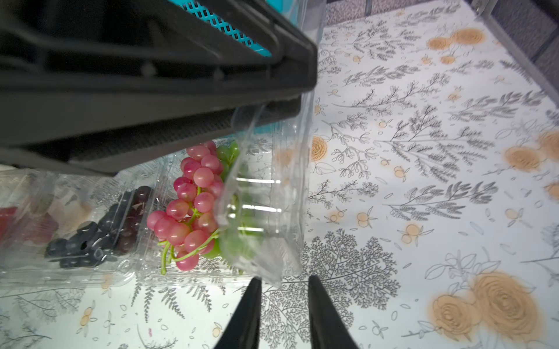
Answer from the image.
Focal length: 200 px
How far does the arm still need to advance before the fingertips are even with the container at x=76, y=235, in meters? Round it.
0.11 meters
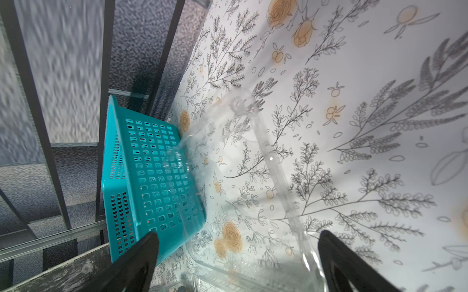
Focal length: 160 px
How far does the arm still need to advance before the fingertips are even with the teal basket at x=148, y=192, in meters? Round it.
0.11 meters
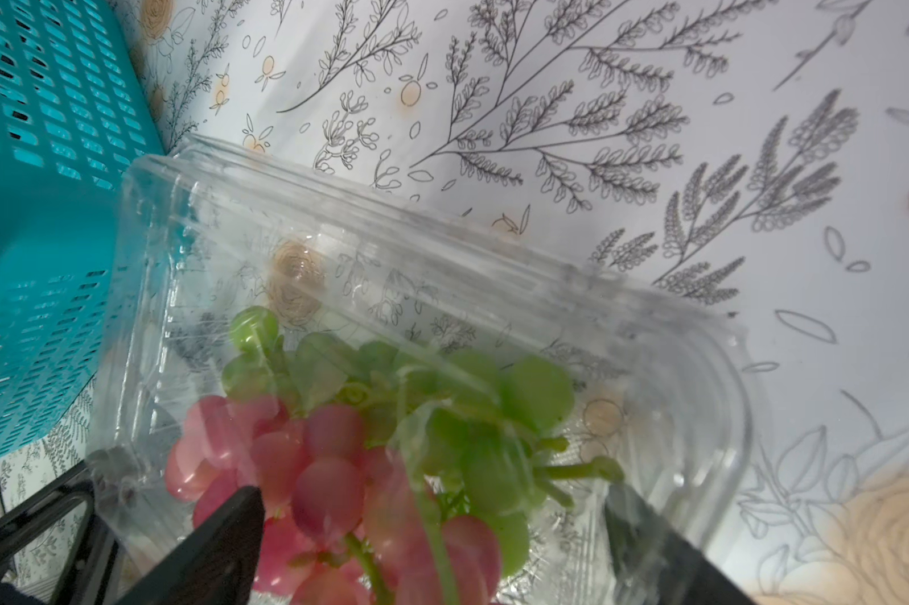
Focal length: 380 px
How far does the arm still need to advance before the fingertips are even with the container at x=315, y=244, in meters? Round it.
0.10 meters
